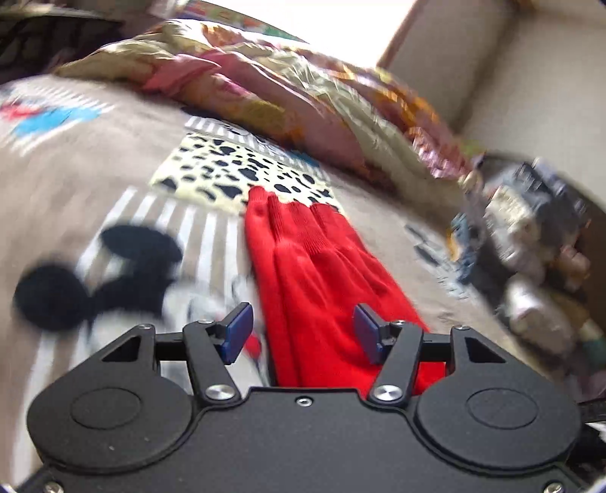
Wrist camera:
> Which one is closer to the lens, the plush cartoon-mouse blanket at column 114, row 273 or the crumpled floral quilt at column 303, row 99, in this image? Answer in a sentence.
Weighing the plush cartoon-mouse blanket at column 114, row 273 against the crumpled floral quilt at column 303, row 99 for camera distance, the nearer is the plush cartoon-mouse blanket.
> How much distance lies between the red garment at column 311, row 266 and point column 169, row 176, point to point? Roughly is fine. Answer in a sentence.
The Euclidean distance from the red garment at column 311, row 266 to point column 169, row 176 measures 8in.
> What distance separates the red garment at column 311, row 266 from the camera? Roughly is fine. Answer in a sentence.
Judging by eye, the red garment at column 311, row 266 is 10in from the camera.
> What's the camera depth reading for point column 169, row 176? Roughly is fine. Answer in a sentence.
The distance between the lens and point column 169, row 176 is 12in.
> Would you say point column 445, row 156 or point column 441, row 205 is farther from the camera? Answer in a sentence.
When point column 445, row 156 and point column 441, row 205 are compared by camera distance, the farther is point column 445, row 156.
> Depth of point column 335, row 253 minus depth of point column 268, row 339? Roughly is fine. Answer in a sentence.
The offset in depth of point column 335, row 253 relative to point column 268, row 339 is 4in.
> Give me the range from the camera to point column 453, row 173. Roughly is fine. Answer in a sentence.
Point column 453, row 173 lies at roughly 32in from the camera.
